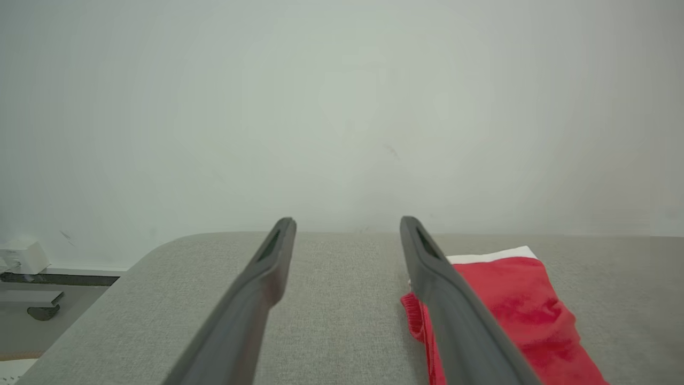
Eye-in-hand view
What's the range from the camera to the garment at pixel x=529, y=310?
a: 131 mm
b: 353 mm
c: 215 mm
c

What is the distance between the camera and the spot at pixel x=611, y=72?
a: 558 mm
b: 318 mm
a

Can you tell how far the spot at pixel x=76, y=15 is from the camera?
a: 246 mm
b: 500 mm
b

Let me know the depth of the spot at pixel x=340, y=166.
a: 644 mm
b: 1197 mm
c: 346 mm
a

